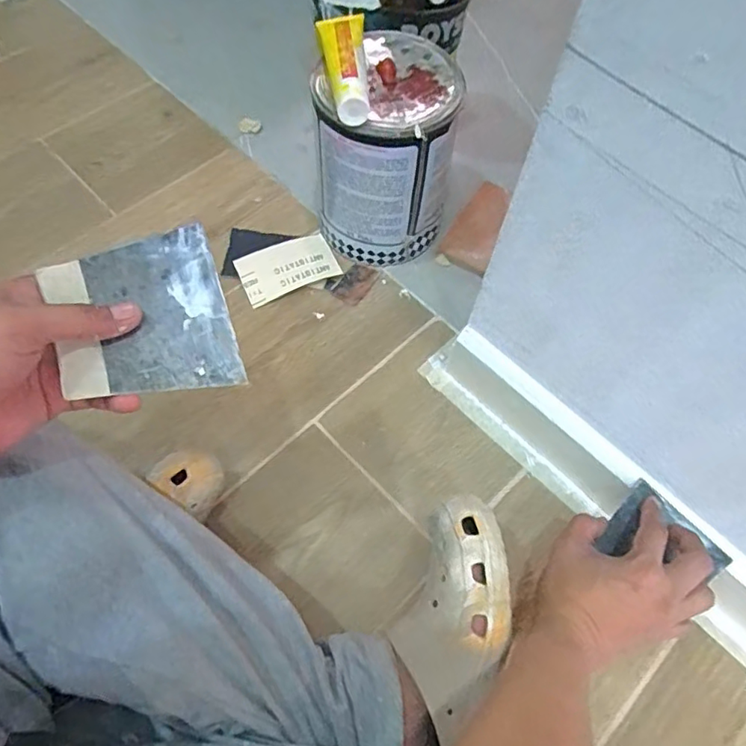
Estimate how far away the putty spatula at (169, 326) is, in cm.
33.9
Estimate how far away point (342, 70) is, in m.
0.549
